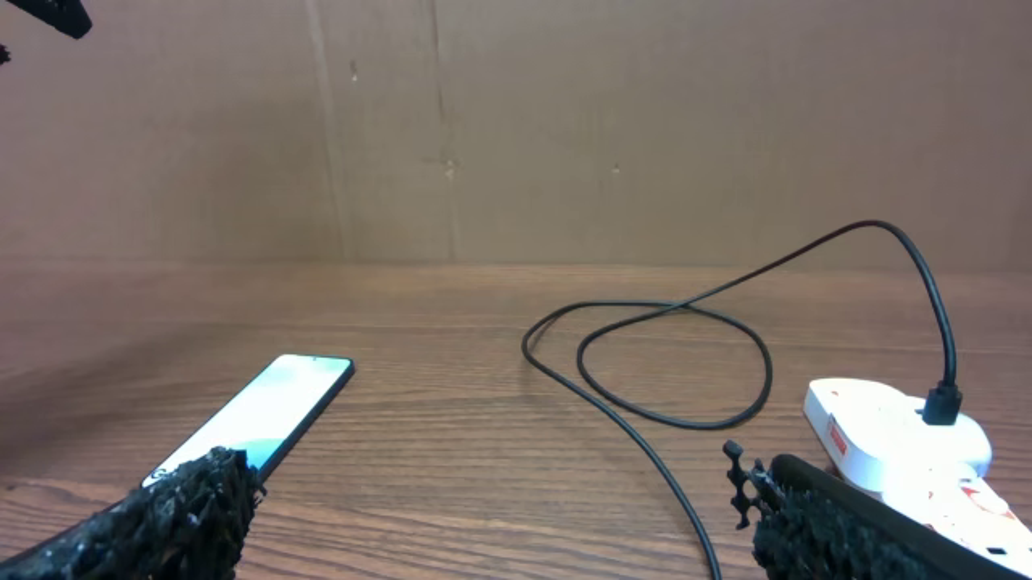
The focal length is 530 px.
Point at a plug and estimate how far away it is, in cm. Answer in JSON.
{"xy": [940, 411], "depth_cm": 27.4}
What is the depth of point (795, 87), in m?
0.52
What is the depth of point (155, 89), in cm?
61.7
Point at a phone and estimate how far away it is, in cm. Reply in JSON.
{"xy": [270, 413], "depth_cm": 38.8}
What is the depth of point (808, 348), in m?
0.44
